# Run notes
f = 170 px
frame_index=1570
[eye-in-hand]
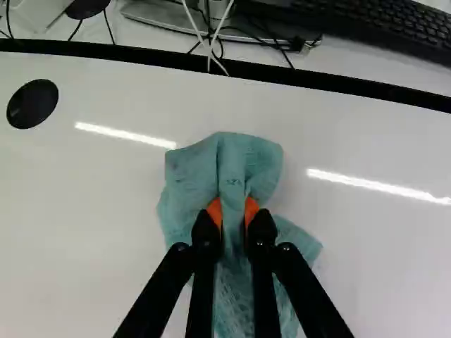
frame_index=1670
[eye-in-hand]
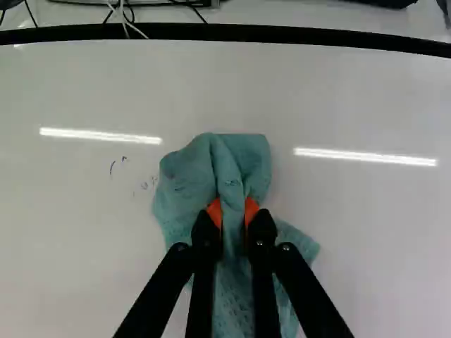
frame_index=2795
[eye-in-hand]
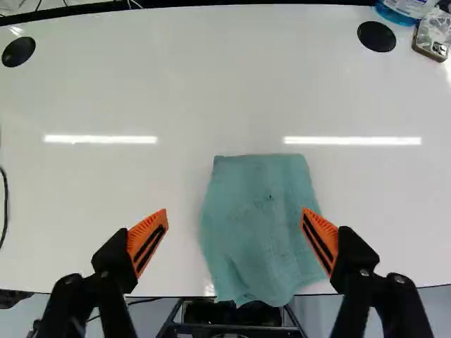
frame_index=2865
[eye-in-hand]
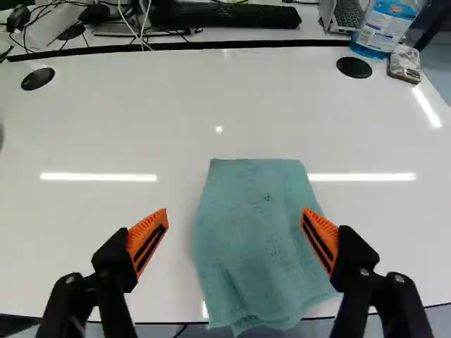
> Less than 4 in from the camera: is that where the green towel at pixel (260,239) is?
Nope
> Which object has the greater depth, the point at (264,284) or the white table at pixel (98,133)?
white table at pixel (98,133)
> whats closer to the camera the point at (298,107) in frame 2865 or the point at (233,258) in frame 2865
point at (233,258) in frame 2865
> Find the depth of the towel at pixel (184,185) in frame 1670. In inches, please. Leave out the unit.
7.2
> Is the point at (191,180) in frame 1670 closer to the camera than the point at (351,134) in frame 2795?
Yep
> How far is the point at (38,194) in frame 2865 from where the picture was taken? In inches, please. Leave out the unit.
11.2
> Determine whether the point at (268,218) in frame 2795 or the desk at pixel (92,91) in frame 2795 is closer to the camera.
point at (268,218) in frame 2795
